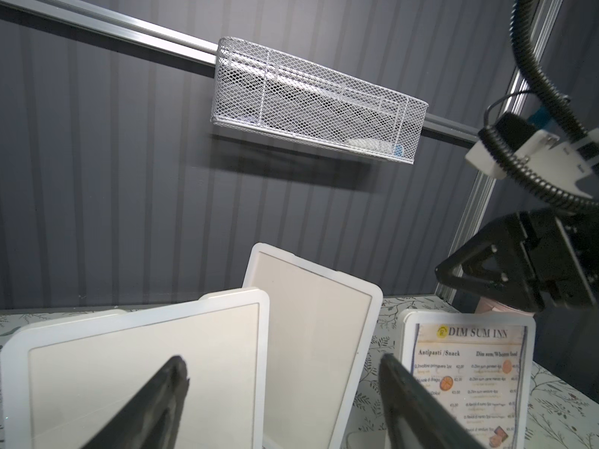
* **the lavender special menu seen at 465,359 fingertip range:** 10 inches.
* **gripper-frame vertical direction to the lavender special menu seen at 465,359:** Down.
